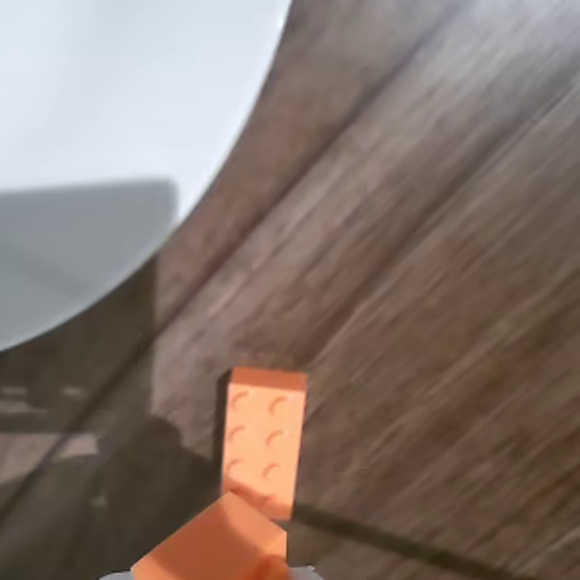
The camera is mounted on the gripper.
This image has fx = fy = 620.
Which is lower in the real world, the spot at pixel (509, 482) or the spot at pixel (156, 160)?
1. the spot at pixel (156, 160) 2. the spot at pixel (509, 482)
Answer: 2
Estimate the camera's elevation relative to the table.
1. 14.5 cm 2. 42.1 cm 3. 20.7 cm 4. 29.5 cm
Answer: 1
